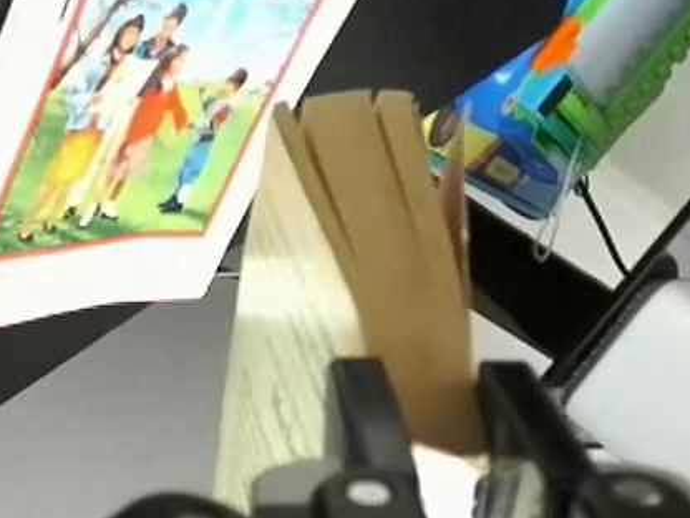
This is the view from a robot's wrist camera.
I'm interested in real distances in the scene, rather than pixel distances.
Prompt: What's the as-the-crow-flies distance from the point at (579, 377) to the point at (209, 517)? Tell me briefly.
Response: 62.0 cm

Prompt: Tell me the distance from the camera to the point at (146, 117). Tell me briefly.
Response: It's about 37.8 cm away.

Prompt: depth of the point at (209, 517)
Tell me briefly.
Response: Its depth is about 12.1 cm.

